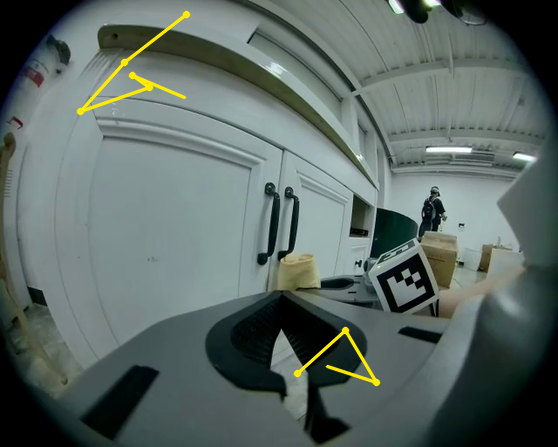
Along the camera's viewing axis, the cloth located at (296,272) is 19.7 centimetres out.
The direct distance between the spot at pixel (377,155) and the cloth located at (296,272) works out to 406.1 centimetres.
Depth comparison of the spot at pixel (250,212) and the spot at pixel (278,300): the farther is the spot at pixel (250,212).
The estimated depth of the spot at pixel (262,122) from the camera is 17.3 centimetres.
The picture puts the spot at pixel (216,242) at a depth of 15.6 centimetres.
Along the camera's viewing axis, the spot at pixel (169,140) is 10.6 centimetres out.
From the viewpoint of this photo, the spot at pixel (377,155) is 275.5 centimetres away.
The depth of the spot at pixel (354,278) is 19.1 centimetres.
